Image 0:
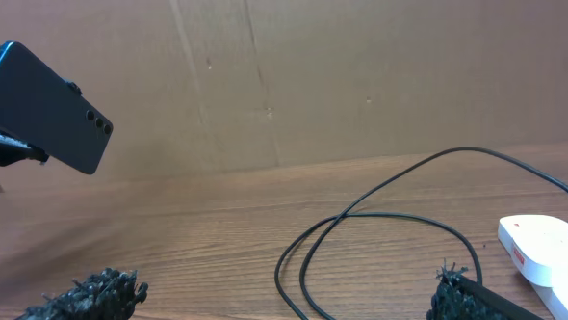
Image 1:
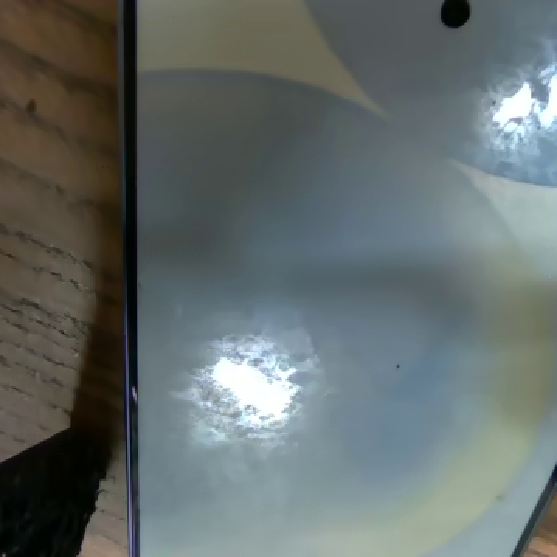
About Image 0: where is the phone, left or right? left
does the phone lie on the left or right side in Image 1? right
